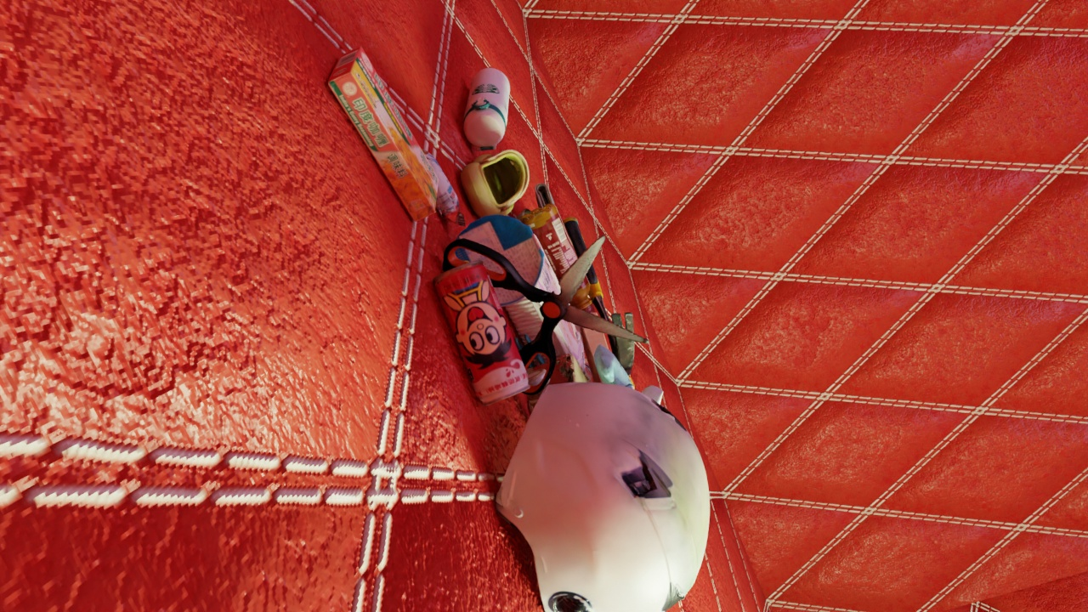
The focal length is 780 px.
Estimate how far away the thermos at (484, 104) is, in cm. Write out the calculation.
Edges: (495, 68), (479, 150)
True size parallel to the image plane ≈ 12.8 cm
Size in pixels = √((495 - 479)² + (150 - 68)²) = 84 px
Depth = focal length × true size / size in pixels = 780 × 12.8 / 84 = 118.9 cm
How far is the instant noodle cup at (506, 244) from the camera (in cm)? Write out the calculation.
Edges: (473, 221), (534, 285)
True size parallel to the image plane ≈ 10.0 cm
Size in pixels = √((534 - 473)² + (285 - 221)²) = 88 px
Depth = focal length × true size / size in pixels = 780 × 10.0 / 88 = 88.6 cm
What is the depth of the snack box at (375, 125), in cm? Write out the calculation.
Edges: (340, 57), (431, 214)
True size parallel to the image plane ≈ 17.5 cm
Size in pixels = √((431 - 340)² + (214 - 57)²) = 181 px
Depth = focal length × true size / size in pixels = 780 × 17.5 / 181 = 75.4 cm
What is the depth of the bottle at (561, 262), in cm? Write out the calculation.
Edges: (526, 209), (587, 308)
True size parallel to the image plane ≈ 17.2 cm
Size in pixels = √((587 - 526)² + (308 - 209)²) = 116 px
Depth = focal length × true size / size in pixels = 780 × 17.2 / 116 = 115.7 cm
